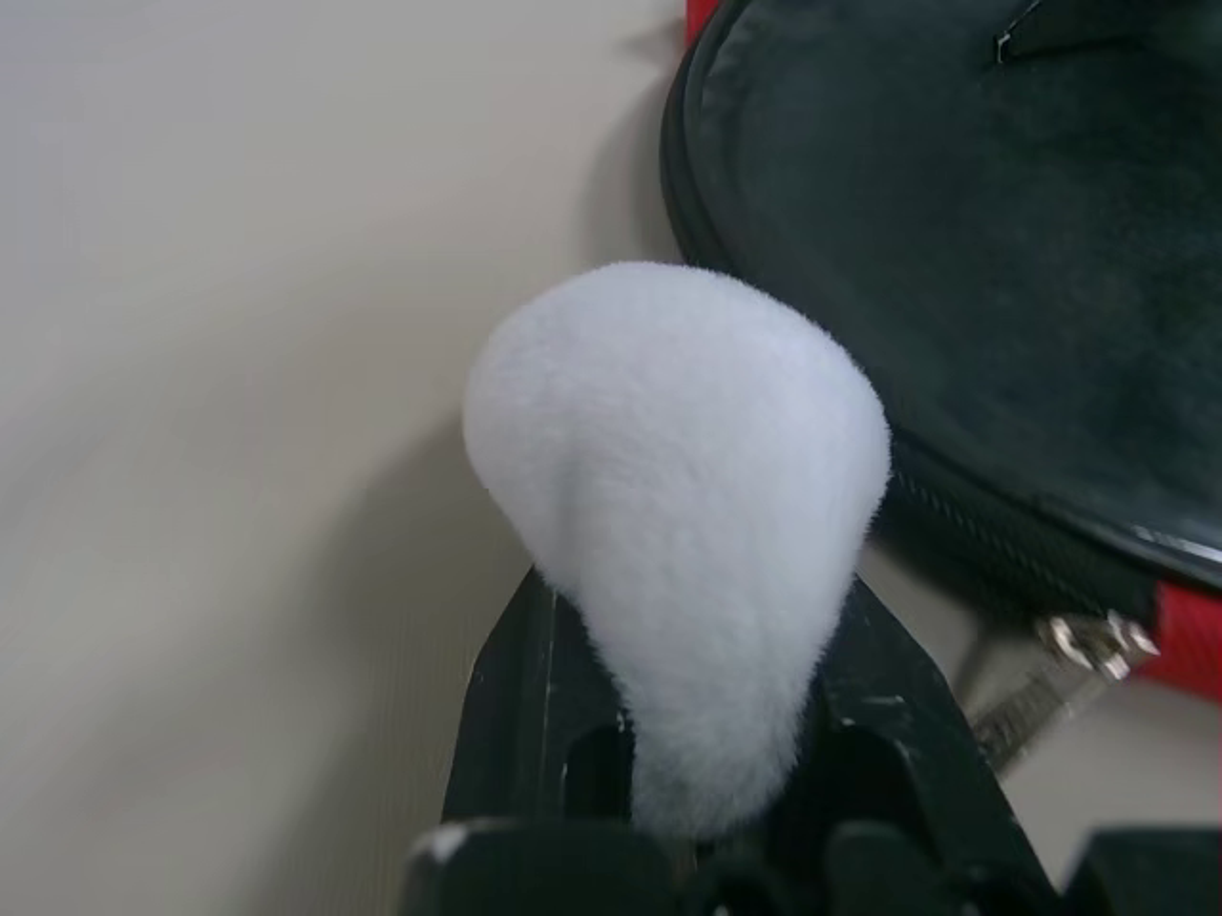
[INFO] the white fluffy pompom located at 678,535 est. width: 3.4 centimetres.
